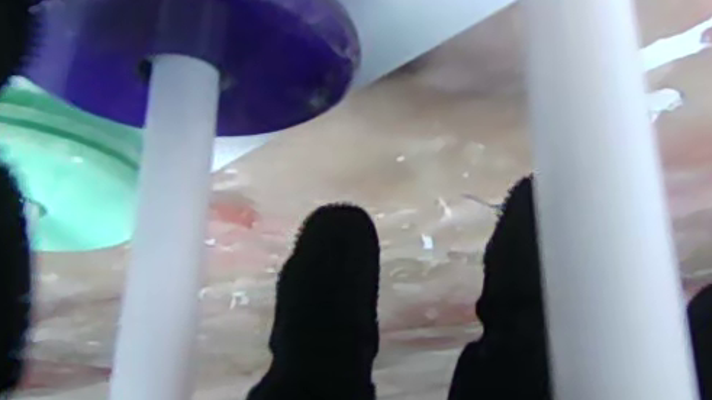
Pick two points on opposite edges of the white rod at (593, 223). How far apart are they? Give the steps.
True size ≈ 1.0 cm
Opposite edges: (539, 232), (665, 213)
Size in the image = √((665 - 539)² + (232 - 213)²) = 127 px
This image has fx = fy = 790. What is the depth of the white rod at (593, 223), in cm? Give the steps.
Depth = focal length · true size / size in the image = 790 · 1.0 / 127 = 6.2 cm
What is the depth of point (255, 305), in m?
0.378
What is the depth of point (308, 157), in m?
0.227
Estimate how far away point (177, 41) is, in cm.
12.1
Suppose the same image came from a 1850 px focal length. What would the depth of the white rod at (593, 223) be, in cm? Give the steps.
Depth = focal length · true size / size in the image = 1850 · 1.0 / 127 = 14.6 cm
